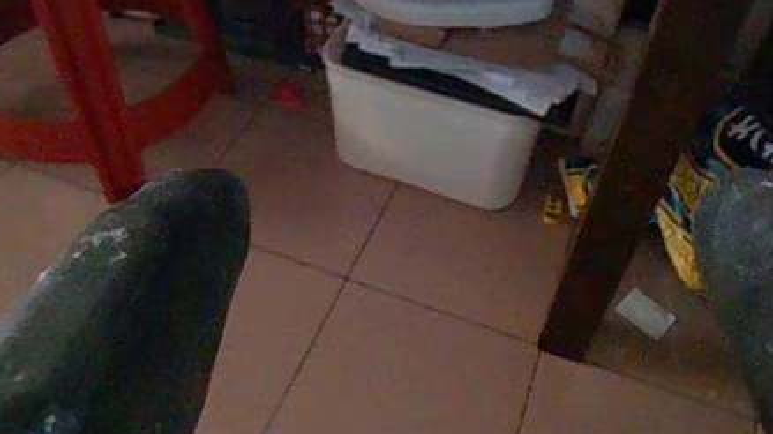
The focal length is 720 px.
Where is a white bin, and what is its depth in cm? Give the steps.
Position in the image: (452, 149)
Edge pixels: (328, 85), (521, 182)
Size in pixels = sqrt((521 - 328)^2 + (182 - 85)^2) = 216 px
True size: about 29.0 cm
Depth = focal length * true size / size in pixels = 720 * 29.0 / 216 = 96.7 cm
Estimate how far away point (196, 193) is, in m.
0.082
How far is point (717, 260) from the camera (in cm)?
9.3
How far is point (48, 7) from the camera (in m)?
0.790
